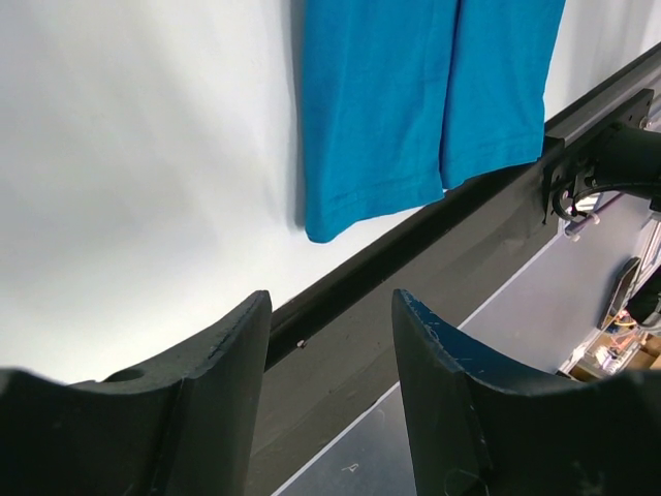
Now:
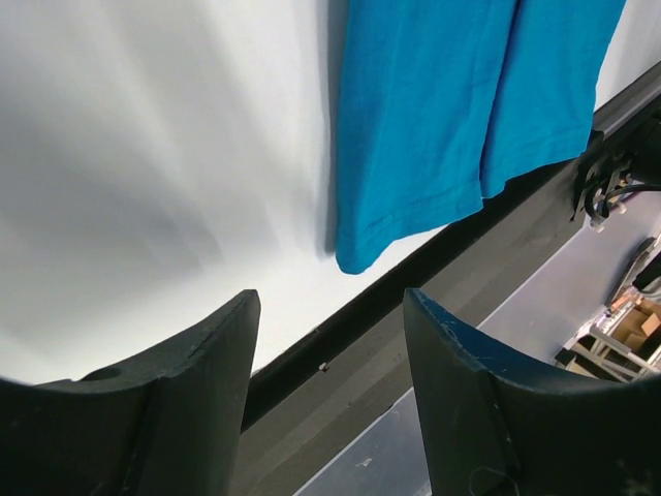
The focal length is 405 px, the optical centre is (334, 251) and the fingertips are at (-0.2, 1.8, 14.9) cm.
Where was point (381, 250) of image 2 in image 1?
[347, 224]
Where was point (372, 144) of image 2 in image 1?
[331, 119]
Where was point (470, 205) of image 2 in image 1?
[432, 193]
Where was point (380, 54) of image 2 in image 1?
[333, 37]
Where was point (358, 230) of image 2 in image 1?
[322, 198]
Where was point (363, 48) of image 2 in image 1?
[318, 30]
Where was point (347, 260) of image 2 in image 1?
[314, 228]
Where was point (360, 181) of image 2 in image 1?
[323, 152]
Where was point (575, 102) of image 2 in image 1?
[525, 110]
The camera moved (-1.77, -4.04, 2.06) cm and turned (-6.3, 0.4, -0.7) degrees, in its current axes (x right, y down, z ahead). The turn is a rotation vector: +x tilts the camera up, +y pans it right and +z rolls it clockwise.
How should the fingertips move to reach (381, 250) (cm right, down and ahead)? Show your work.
Same point in image 1: (347, 224)
Lens distortion: small
Without the rotation = (347, 224) rotated by (6.3, -0.4, 0.7) degrees = (345, 179)
Parallax in y = 179 - 250 = -71 px
Pixels from centre = 179 - 251 = -72 px
Depth = (focal length × move down - pixels from centre × move ahead) / parallax = (405 × (-4.04) - (-72) × 2.06) / (-71) = (-1636.2 - (-148.32)) / (-71) = -1487.88 / (-71) = 21.0 cm
Right of the camera = (x - centre x) × depth / focal length = (381 - 334) × 21.0 / 405 = 2.4 cm
Down from the camera = (y - centre y) × depth / focal length = (250 - 251) × 21.0 / 405 = -0.1 cm
Offset = (right, down, depth) - fingertips = (2.4, -0.1, 21.0) - (-0.2, 1.8, 14.9) = (2.6, -1.9, 6.1) cm
Between the fingers? no
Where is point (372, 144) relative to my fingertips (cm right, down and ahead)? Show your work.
Same point in image 1: (331, 119)
Lens distortion: small
Without the rotation = (331, 119) rotated by (6.3, -0.4, 0.7) degrees = (330, 68)
Parallax in y = 68 - 144 = -76 px
Pixels from centre = 68 - 251 = -183 px
Depth = (focal length × move down - pixels from centre × move ahead) / parallax = (405 × (-4.04) - (-183) × 2.06) / (-76) = (-1636.2 - (-376.98)) / (-76) = -1259.22 / (-76) = 16.6 cm
Right of the camera = (x - centre x) × depth / focal length = (372 - 334) × 16.6 / 405 = 1.6 cm
Down from the camera = (y - centre y) × depth / focal length = (144 - 251) × 16.6 / 405 = -4.4 cm
Offset = (right, down, depth) - fingertips = (1.6, -4.4, 16.6) - (-0.2, 1.8, 14.9) = (1.8, -6.2, 1.7) cm
Between the fingers? no
